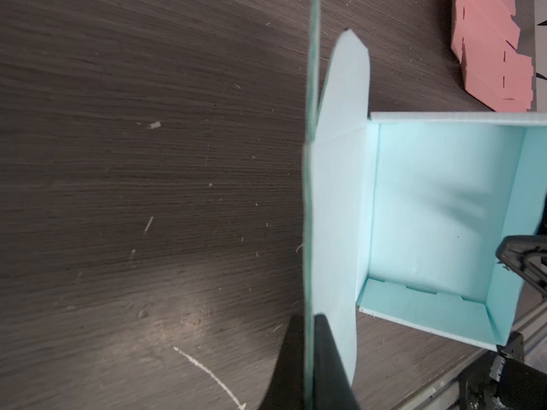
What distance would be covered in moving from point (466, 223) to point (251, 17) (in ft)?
0.776

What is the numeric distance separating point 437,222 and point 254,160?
169 millimetres

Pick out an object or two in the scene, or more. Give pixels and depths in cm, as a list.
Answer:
- open tray (437, 210): 20.0 cm

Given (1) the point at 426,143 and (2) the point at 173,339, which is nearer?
(2) the point at 173,339

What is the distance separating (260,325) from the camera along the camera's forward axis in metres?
0.193

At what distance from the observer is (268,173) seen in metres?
0.192

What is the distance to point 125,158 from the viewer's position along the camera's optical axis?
0.155 meters

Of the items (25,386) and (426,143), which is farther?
(426,143)

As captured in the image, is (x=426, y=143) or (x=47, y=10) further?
(x=426, y=143)

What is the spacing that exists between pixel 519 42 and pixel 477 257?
49.3 cm

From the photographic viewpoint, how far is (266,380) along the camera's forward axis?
0.066 m

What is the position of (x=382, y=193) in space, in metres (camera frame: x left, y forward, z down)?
(-0.106, 0.221, -0.010)

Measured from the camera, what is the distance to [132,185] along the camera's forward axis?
15.7cm

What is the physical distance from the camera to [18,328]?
0.142 metres

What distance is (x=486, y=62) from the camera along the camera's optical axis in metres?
0.333

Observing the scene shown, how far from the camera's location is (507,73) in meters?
0.365

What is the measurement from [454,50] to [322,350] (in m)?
0.386

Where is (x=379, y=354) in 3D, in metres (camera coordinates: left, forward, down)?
(-0.112, 0.248, 0.145)
